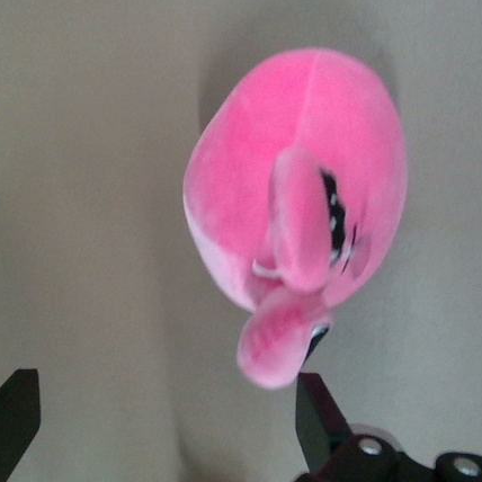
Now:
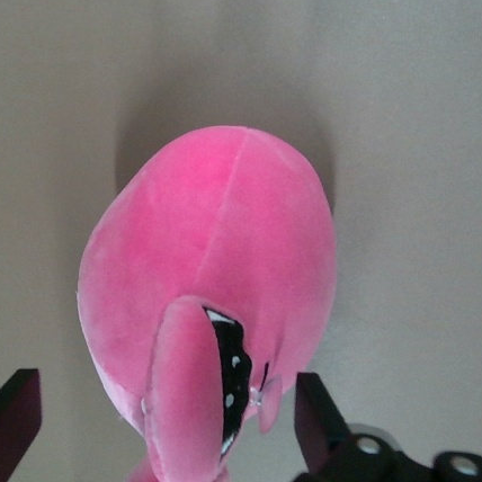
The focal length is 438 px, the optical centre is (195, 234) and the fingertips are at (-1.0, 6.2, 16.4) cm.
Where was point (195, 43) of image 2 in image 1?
out of view
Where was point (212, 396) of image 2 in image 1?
[322, 209]
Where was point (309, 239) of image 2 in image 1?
[381, 124]
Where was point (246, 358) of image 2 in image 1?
[341, 203]
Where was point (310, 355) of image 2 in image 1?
[389, 232]
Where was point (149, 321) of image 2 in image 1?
[256, 192]
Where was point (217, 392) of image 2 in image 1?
[325, 210]
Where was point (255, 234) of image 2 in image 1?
[335, 119]
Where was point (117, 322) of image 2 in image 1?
[227, 202]
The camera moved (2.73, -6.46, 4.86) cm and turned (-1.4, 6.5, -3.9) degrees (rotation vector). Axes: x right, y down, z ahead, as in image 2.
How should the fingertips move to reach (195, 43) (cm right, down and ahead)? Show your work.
Match in image 1: out of view, so can't triangulate
Estimated depth ≈ 27.0 cm
Right of the camera = (x − centre x) × depth / focal length = (195 − 195) × 27.0 / 438 = 0.0 cm
Down from the camera = (y − centre y) × depth / focal length = (43 − 234) × 27.0 / 438 = -11.8 cm
Offset = (right, down, depth) − fingertips = (0.0, -11.8, 27.0) − (-1.0, 6.2, 16.4) = (1.0, -18.0, 10.6) cm
Is that point where the fingertips would close? no
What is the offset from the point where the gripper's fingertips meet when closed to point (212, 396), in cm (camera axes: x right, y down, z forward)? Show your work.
Match in image 1: (322, 209)
Lens distortion: small
Without the rotation = (322, 209) rotated by (1.4, -6.5, 3.9) degrees = (272, 206)
Disparity in y = 206 − 396 = -190 px
Pixels from centre = 206 − 234 = -28 px
Depth = (focal length × move down − pixels from centre × move ahead) / disparity = (438 × (-6.46) − (-28) × 4.86) / (-190) = (-2829.48 − (-136.08)) / (-190) = -2693.4 / (-190) = 14.2 cm
Right of the camera = (x − centre x) × depth / focal length = (212 − 195) × 14.2 / 438 = 0.6 cm
Down from the camera = (y − centre y) × depth / focal length = (396 − 234) × 14.2 / 438 = 5.3 cm
Offset = (right, down, depth) − fingertips = (0.6, 5.3, 14.2) − (-1.0, 6.2, 16.4) = (1.6, -0.9, -2.2) cm
Is that point where the fingertips would close? maybe
